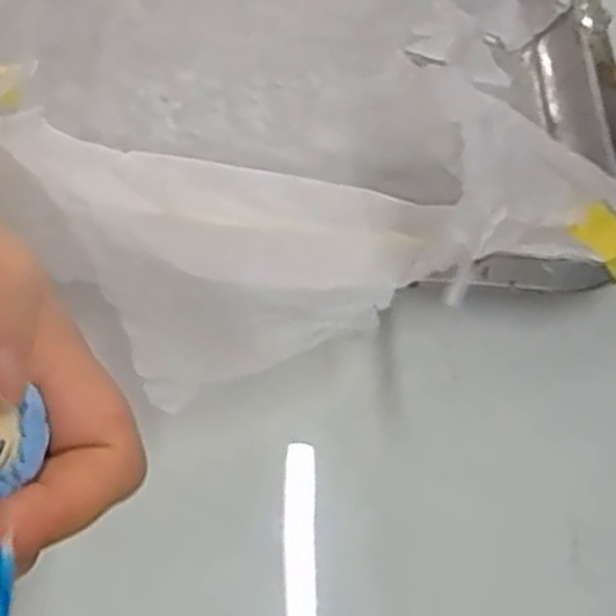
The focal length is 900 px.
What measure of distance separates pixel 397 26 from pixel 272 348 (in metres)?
0.172

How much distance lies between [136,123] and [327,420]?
0.132 m

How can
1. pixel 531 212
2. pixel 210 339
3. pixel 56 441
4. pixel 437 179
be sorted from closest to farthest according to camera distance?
1. pixel 56 441
2. pixel 210 339
3. pixel 531 212
4. pixel 437 179

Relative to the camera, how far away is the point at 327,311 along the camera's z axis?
0.898 ft

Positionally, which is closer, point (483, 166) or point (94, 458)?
point (94, 458)

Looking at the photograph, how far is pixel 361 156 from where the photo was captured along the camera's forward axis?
0.343 meters

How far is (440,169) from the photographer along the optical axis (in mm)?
343

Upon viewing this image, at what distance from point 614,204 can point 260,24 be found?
15.7cm

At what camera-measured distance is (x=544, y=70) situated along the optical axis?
37.5 cm

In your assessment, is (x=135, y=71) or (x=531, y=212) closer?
(x=531, y=212)

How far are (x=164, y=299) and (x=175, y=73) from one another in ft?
0.407

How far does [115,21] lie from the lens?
1.159 feet

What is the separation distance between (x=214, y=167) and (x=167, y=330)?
8.3 centimetres

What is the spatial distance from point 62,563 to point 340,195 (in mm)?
153

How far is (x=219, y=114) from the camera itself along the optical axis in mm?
345

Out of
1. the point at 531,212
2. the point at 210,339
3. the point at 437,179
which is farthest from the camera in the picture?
the point at 437,179

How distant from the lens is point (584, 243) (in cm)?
32.2

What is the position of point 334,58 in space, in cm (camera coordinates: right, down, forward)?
(1.1, -10.4, 36.5)

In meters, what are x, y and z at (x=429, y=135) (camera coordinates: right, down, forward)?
(0.047, -0.068, 0.349)

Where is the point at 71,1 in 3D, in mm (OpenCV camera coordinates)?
(-98, -127, 353)

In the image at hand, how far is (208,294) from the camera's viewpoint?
0.875 feet

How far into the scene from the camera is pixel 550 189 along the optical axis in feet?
1.024
